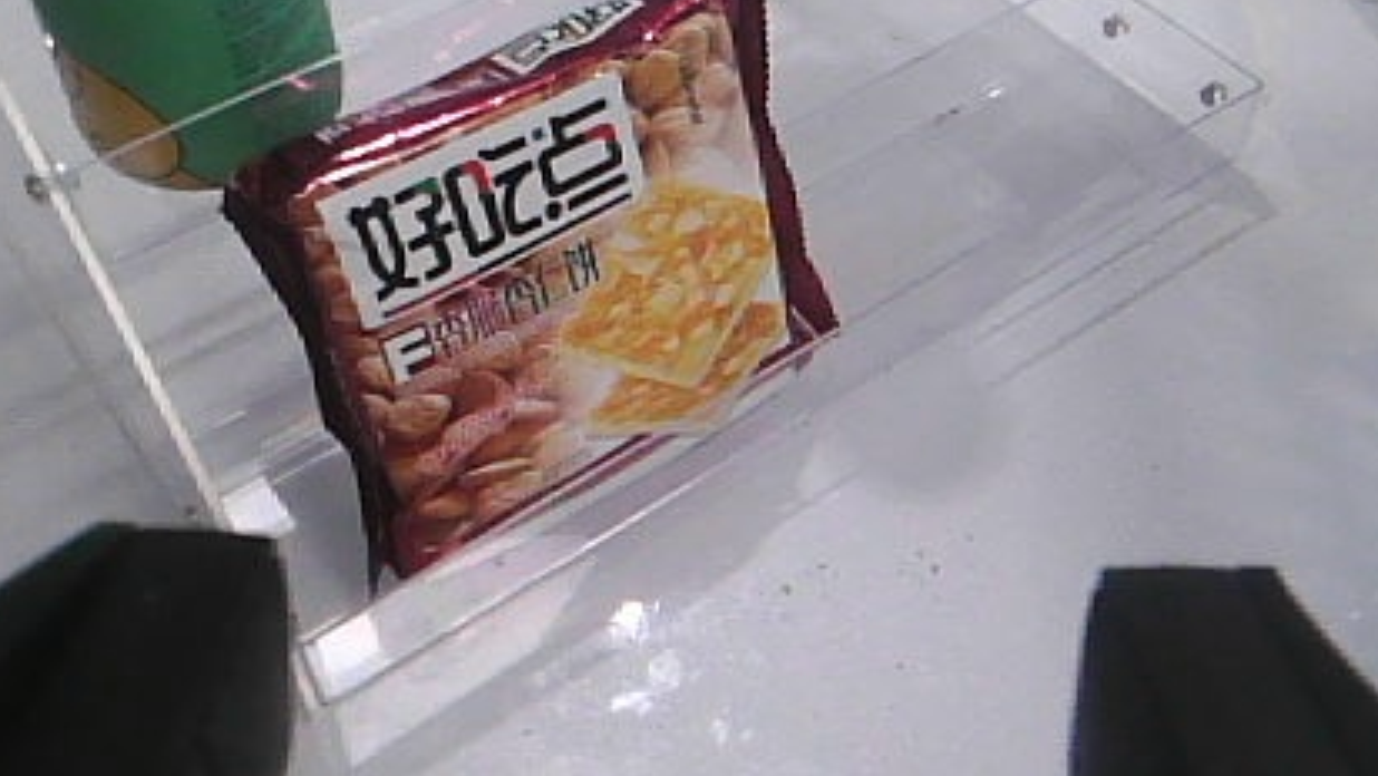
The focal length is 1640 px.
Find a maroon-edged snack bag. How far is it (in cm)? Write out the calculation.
Location: (540, 262)
Endpoints: (314, 374), (779, 160)
Size in the image = √((779 - 314)² + (374 - 160)²) = 512 px
Real size ≈ 13.4 cm
Distance from the camera = focal length · real size / size in the image = 1640 · 13.4 / 512 = 42.9 cm
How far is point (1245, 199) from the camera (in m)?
0.539
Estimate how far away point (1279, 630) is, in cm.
10.1
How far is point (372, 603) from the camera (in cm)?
43.2
